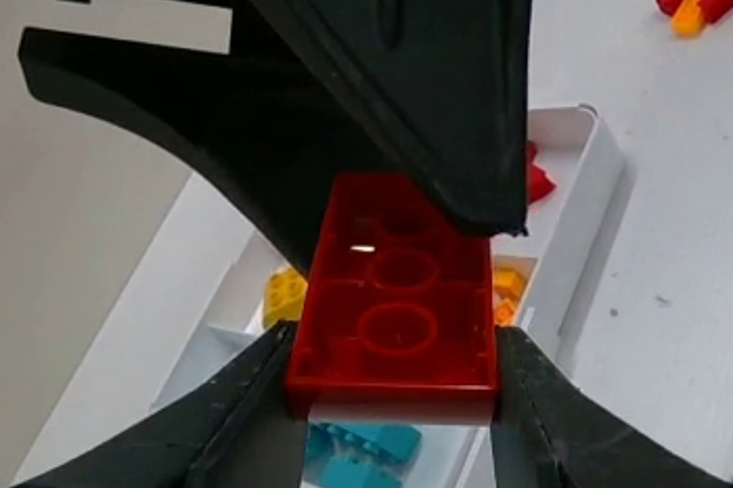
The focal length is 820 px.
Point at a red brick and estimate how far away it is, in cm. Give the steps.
Pixel: (396, 329)
Edges: (307, 293), (491, 300)
Size in the image = sqrt((491 - 307)**2 + (300 - 293)**2) = 184 px
Real size ~ 3.0 cm
Depth = focal length * real size / size in the image = 820 * 3.0 / 184 = 13.4 cm
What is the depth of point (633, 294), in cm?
45.0
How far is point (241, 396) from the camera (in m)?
0.107
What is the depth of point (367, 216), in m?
0.157
